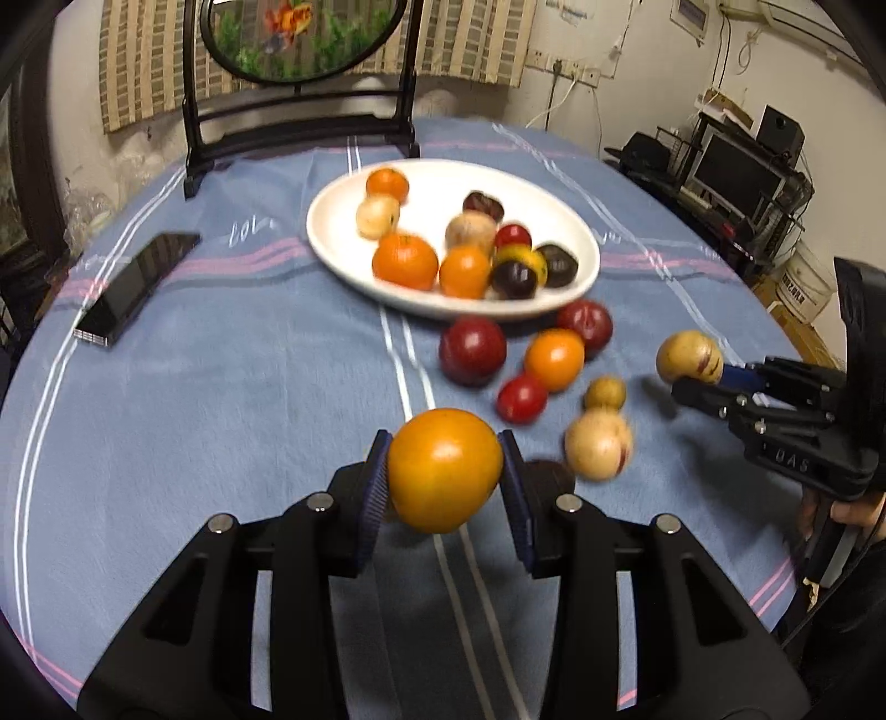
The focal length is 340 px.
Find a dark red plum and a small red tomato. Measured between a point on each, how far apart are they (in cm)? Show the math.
Dark red plum: at (472, 350), depth ≈ 17.9 cm
Small red tomato: at (521, 397), depth ≈ 17.4 cm
Difference in the image plane ≈ 3.5 cm
Depth difference = 17.9 - 17.4 = 0.5 cm
Straight-line distance = sqrt(difference in the image plane^2 + depth difference^2) = sqrt(3.5^2 + 0.5^2) = 3.5 cm
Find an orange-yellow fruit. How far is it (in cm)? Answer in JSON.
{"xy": [444, 469], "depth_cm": 9.1}
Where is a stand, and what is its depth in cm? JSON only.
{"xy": [302, 128], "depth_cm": 40.4}
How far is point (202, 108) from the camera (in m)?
0.684
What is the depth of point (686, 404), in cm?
16.4
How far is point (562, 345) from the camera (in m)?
0.191
